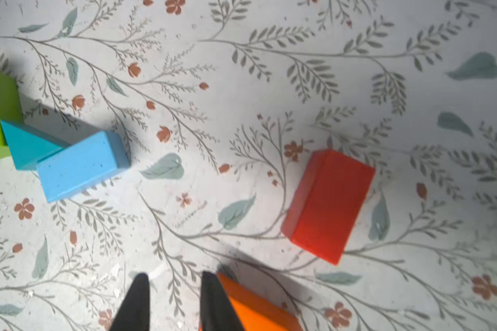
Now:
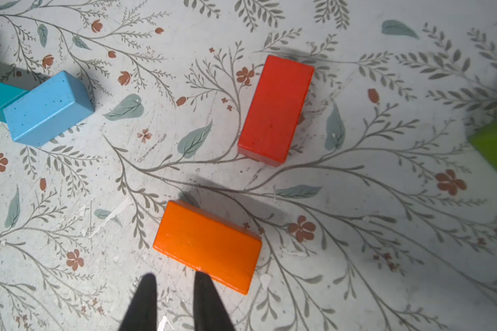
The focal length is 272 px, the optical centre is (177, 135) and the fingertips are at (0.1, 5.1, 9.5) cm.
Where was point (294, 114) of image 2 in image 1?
[351, 216]
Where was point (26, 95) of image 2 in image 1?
[63, 153]
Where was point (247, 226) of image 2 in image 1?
[285, 307]
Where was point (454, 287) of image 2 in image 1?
out of view
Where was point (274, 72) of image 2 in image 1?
[334, 168]
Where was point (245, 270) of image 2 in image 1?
out of view
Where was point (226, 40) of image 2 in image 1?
[276, 107]
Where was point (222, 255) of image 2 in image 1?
out of view
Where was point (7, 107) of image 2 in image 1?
[40, 163]
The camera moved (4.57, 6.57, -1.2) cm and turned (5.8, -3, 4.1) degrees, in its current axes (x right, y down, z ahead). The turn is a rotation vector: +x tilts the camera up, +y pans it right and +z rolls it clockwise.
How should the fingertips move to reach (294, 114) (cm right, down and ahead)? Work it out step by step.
Same point in image 1: (351, 216)
Lens distortion: small
Without the rotation = (351, 216) rotated by (-5.8, 3, -4.1) degrees = (385, 236)
Disparity in y = 236 − 114 = 122 px
Pixels from centre = 236 − 135 = 101 px
Depth = (focal length × move down − pixels from centre × move ahead) / disparity = (272 × 6.57 − 101 × (-1.2)) / 122 = (1787.04 − (-121.2)) / 122 = 1908.24 / 122 = 15.6 cm
Right of the camera = (x − centre x) × depth / focal length = (294 − 177) × 15.6 / 272 = 6.7 cm
Down from the camera = (y − centre y) × depth / focal length = (114 − 135) × 15.6 / 272 = -1.2 cm
Offset = (right, down, depth) − fingertips = (6.7, -1.2, 15.6) − (0.1, 5.1, 9.5) = (6.6, -6.3, 6.1) cm
Would the fingertips close on that exact spot? no
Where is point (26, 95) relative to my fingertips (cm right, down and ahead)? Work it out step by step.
Same point in image 1: (63, 153)
Lens distortion: small
Without the rotation = (63, 153) rotated by (-5.8, 3, -4.1) degrees = (81, 188)
Disparity in y = 188 − 95 = 93 px
Pixels from centre = 188 − 135 = 53 px
Depth = (focal length × move down − pixels from centre × move ahead) / disparity = (272 × 6.57 − 53 × (-1.2)) / 93 = (1787.04 − (-63.6)) / 93 = 1850.64 / 93 = 19.9 cm
Right of the camera ≈ -11.0 cm
Down from the camera ≈ -2.7 cm
Offset = (right, down, depth) − fingertips = (-11.0, -2.7, 19.9) − (0.1, 5.1, 9.5) = (-11.1, -7.8, 10.4) cm
Would the fingertips close on that exact spot? no
